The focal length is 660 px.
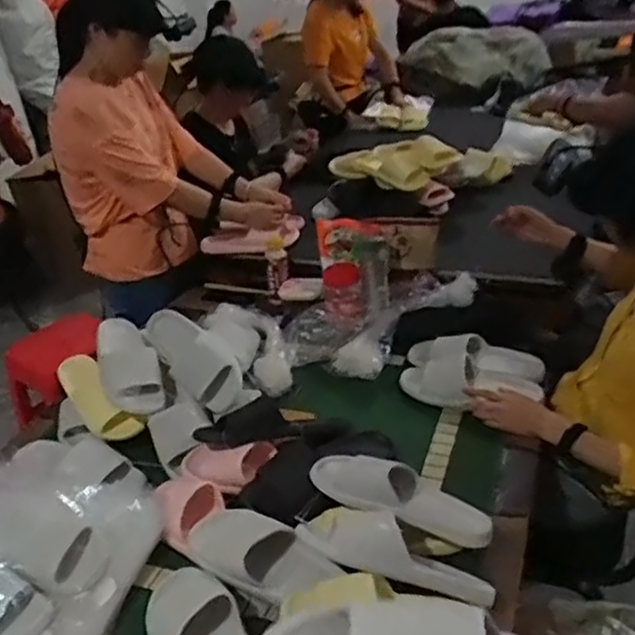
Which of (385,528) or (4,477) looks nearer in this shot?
(385,528)

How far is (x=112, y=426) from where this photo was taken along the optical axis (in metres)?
1.291

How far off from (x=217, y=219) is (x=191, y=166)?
0.269m

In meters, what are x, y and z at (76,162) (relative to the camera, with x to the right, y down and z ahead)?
(-0.653, -0.419, 1.791)

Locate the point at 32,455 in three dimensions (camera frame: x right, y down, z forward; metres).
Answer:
(-0.542, 0.263, 1.258)

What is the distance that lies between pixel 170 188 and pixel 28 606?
1.186 metres

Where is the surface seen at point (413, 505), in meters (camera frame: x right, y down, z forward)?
(0.146, 0.286, 1.007)

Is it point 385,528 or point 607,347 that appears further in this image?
point 607,347

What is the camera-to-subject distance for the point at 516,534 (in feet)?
3.451

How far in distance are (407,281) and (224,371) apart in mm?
624

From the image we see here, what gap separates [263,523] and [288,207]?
122.2cm

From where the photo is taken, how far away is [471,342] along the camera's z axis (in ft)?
4.846

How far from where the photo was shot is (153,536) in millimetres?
1051

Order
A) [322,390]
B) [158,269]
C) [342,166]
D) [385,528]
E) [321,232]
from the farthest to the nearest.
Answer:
[342,166] > [158,269] > [321,232] > [322,390] > [385,528]

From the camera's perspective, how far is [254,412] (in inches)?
48.39

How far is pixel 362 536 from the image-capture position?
0.900 m

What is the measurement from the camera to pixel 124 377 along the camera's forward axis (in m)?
1.286

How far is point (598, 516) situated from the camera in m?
1.333

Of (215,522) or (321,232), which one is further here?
(321,232)

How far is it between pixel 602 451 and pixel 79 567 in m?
0.887

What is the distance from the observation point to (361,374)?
1.531 m

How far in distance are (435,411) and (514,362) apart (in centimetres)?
21.1

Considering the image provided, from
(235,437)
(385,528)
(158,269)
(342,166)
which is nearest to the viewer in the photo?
(385,528)
